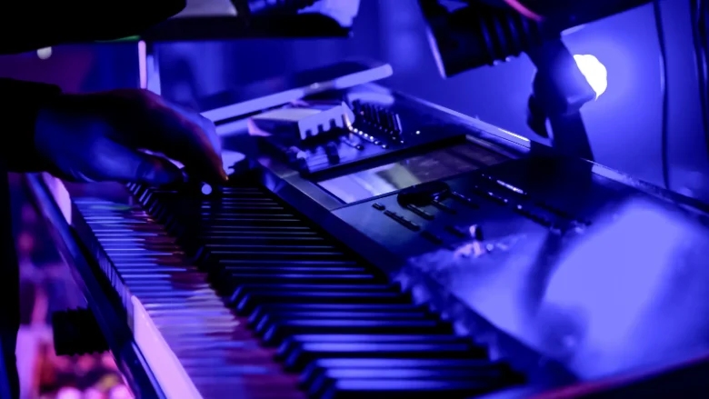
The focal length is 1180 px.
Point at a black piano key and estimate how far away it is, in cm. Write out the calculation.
Position in the image: (405, 372)
Opposite edges: (300, 375), (514, 374)
Size in pixels = √((514 − 300)² + (375 − 374)²) = 214 px
True size ≈ 9.1 cm
Distance = focal length × true size ÷ size in pixels = 1180 × 9.1 ÷ 214 = 50.2 cm
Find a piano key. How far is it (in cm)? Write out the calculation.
Position in the image: (378, 352)
Opposite edges: (284, 361), (484, 348)
Size in pixels = √((484 − 284)² + (361 − 348)²) = 200 px
True size ≈ 8.8 cm
Distance = focal length × true size ÷ size in pixels = 1180 × 8.8 ÷ 200 = 51.9 cm
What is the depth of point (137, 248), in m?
0.654
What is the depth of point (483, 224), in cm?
60.5
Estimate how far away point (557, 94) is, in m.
0.700
